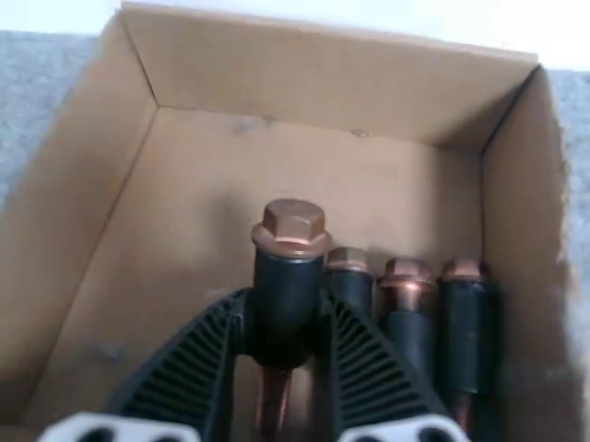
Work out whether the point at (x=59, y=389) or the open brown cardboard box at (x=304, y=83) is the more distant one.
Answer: open brown cardboard box at (x=304, y=83)
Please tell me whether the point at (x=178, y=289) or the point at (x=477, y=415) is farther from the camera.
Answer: point at (x=178, y=289)
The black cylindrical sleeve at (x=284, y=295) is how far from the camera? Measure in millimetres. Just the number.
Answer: 108
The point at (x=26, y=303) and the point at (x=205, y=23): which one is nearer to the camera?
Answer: point at (x=26, y=303)
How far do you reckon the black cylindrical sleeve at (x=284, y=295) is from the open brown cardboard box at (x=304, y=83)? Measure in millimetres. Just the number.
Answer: 101
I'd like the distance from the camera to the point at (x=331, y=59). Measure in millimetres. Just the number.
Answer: 161
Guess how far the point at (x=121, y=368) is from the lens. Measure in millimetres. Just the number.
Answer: 146
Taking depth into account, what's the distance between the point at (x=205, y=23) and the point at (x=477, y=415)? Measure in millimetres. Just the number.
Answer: 164
